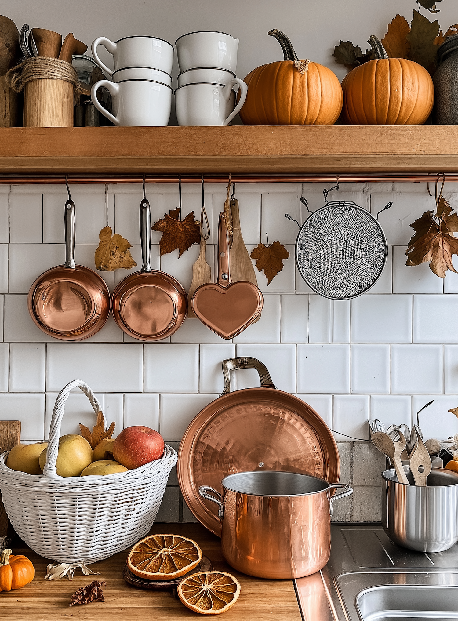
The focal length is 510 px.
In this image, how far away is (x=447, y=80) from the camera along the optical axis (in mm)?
1024

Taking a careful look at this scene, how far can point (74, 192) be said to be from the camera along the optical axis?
3.99 ft

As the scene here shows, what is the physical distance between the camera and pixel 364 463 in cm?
120

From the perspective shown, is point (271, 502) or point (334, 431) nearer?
point (271, 502)

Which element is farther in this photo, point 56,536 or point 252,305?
point 252,305

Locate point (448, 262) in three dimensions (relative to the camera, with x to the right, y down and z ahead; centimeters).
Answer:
(49, -11, 113)

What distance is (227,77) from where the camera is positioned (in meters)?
1.01

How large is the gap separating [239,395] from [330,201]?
19.9 inches

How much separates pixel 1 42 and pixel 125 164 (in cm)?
36

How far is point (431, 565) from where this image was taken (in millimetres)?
1006

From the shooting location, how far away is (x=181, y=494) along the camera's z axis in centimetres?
120

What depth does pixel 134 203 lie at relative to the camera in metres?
1.21

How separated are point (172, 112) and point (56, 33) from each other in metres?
0.29

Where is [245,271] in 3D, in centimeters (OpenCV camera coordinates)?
(4, -9, 120)

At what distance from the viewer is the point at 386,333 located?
1.21 metres

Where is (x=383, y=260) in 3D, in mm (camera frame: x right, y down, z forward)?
(338, -109, 1118)

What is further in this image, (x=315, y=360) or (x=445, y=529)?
(x=315, y=360)

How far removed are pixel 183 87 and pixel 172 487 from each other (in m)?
0.88

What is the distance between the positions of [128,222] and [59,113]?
282mm

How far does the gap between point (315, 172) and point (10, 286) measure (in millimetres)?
766

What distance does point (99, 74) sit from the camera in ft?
3.67
